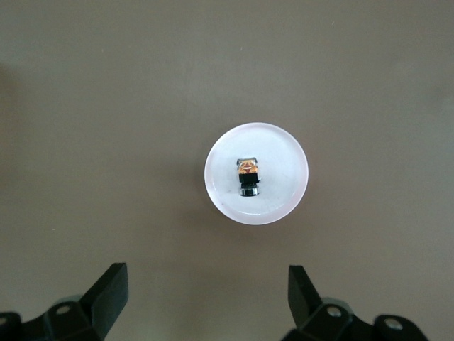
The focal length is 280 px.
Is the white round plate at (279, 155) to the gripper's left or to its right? right
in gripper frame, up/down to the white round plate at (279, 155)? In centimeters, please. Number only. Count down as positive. -4.9
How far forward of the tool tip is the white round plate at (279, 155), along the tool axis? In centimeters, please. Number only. 34.3
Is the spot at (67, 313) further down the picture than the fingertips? yes
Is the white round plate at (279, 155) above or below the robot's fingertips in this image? above
